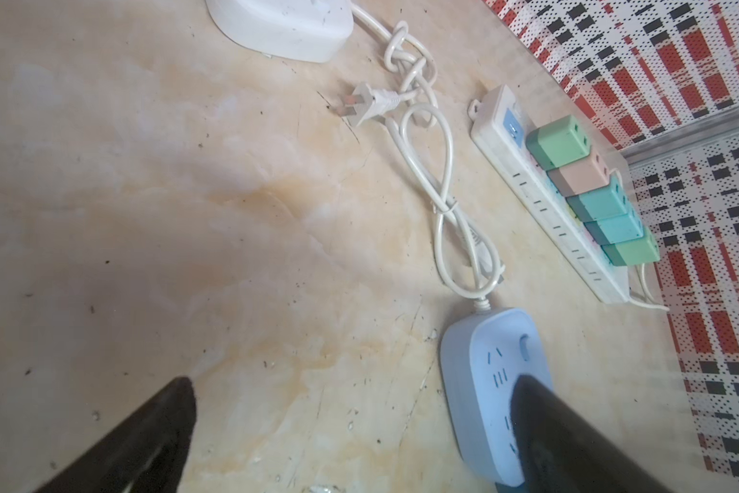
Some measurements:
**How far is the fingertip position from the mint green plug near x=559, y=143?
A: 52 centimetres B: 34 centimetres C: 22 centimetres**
B: 34 centimetres

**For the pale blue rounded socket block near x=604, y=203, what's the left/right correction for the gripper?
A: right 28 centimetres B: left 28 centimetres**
A: right 28 centimetres

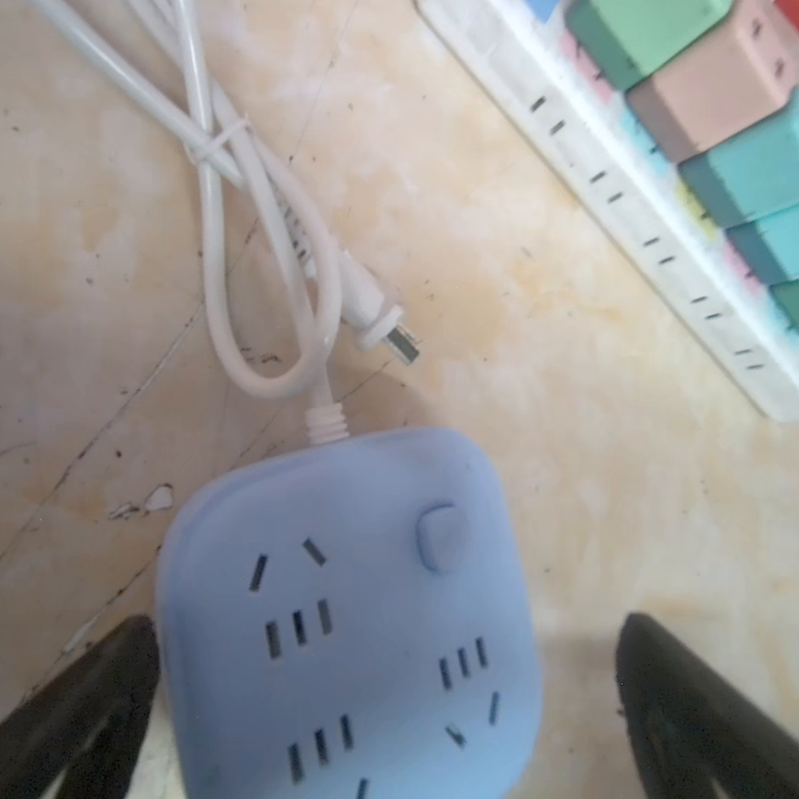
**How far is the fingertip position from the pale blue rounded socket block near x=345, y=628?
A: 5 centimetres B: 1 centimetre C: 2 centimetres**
C: 2 centimetres

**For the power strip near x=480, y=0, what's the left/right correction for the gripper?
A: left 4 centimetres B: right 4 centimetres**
B: right 4 centimetres

